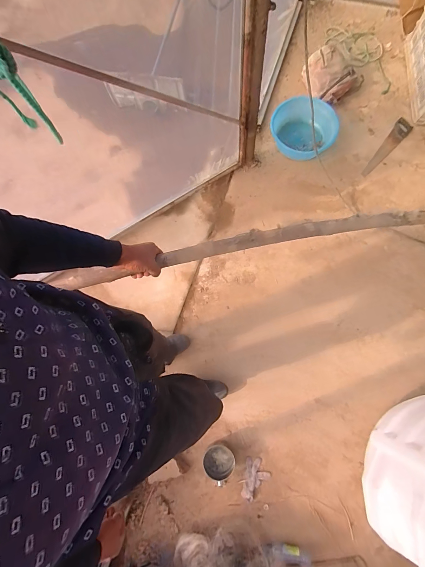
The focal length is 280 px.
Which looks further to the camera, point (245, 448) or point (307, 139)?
point (307, 139)

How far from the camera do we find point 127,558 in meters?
1.271

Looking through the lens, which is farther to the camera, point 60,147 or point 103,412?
point 60,147

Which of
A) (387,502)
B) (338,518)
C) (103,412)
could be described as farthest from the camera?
(338,518)

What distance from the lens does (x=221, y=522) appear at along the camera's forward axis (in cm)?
127.3

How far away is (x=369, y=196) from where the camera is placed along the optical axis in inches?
61.14

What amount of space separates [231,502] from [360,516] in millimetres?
589

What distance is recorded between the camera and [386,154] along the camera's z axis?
1.605m

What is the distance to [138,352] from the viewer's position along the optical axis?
1.500 feet

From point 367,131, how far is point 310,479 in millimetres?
1890

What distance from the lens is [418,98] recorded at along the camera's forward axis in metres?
1.557

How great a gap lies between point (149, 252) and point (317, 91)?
1.555 m

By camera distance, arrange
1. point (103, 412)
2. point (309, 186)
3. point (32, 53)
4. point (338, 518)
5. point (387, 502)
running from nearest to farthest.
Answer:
point (103, 412)
point (32, 53)
point (387, 502)
point (338, 518)
point (309, 186)

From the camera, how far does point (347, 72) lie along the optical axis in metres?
1.530

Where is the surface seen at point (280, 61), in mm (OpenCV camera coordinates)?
(400, -1302, 1623)

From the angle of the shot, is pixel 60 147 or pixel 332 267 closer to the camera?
pixel 332 267

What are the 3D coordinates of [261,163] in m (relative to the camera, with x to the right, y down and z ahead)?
(0.283, -0.691, 1.594)

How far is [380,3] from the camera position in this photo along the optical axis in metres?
1.713

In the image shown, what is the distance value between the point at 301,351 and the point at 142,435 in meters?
1.060

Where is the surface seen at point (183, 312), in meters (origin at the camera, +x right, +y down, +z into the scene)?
(-0.152, 0.151, 1.460)

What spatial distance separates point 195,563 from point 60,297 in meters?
1.325

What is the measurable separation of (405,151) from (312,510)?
1.972 metres

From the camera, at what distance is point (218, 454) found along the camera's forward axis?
4.302 feet
